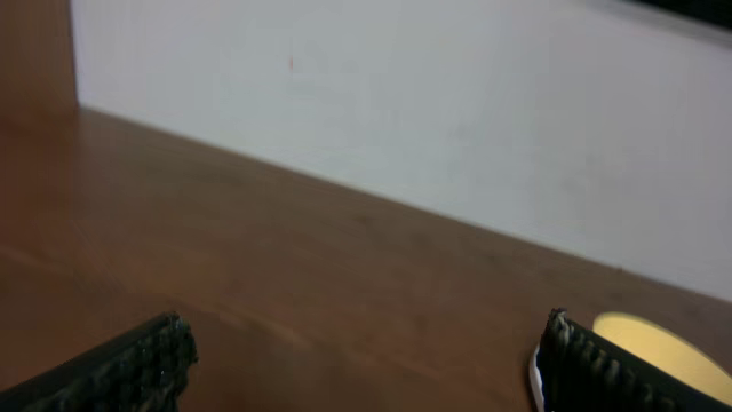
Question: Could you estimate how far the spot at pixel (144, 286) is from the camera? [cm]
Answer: 32.3

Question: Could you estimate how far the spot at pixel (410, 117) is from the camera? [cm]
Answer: 57.3

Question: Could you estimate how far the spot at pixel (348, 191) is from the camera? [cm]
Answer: 61.2

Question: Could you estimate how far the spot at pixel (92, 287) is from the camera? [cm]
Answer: 30.6

